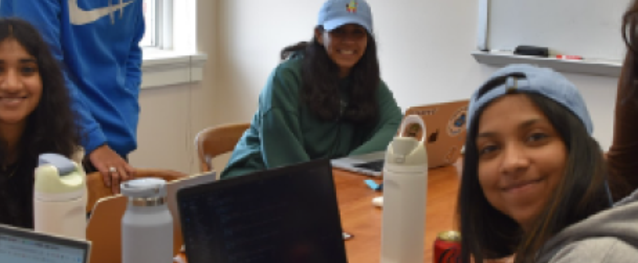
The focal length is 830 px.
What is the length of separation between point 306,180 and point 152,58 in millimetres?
2878

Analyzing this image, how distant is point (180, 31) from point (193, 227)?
3.40 m

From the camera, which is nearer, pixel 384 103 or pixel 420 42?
pixel 384 103

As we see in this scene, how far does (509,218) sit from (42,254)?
75cm

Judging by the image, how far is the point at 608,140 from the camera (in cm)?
346

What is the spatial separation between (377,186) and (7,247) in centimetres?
141

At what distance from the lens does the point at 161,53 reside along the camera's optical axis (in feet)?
14.5

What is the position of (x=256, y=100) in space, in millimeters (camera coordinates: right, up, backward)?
(-345, 172, -4587)

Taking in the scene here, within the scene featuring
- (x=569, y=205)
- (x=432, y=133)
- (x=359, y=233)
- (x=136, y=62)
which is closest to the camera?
(x=569, y=205)

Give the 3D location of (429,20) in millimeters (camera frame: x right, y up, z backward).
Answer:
(518, 521, -3860)

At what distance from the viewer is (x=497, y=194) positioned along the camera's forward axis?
50.3 inches

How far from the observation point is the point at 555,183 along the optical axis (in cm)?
123

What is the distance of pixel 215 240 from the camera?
51.4 inches

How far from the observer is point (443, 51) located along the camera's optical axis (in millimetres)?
3840

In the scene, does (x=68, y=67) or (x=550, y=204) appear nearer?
(x=550, y=204)

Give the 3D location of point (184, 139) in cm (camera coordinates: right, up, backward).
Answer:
(-74, -4, -455)

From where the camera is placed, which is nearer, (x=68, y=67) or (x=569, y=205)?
(x=569, y=205)

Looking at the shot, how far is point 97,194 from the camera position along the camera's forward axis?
6.94 feet

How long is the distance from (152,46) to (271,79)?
6.47 ft

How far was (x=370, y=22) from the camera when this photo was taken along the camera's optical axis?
9.12ft

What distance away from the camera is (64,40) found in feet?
8.61

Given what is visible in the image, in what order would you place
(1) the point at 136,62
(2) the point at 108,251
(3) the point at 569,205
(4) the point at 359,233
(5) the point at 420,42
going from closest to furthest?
(3) the point at 569,205 → (2) the point at 108,251 → (4) the point at 359,233 → (1) the point at 136,62 → (5) the point at 420,42

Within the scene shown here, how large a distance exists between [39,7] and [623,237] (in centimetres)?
196
